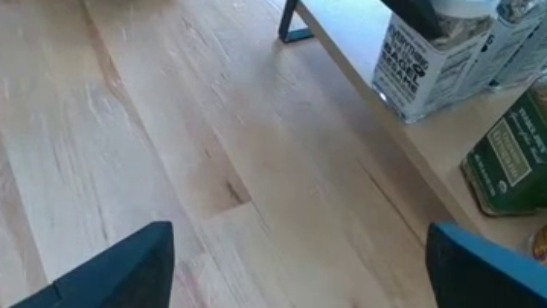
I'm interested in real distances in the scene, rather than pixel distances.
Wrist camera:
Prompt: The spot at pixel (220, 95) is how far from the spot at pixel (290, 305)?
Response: About 6.4 inches

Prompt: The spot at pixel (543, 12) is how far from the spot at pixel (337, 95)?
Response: About 5.9 inches

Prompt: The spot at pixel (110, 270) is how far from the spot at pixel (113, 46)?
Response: About 12.9 inches

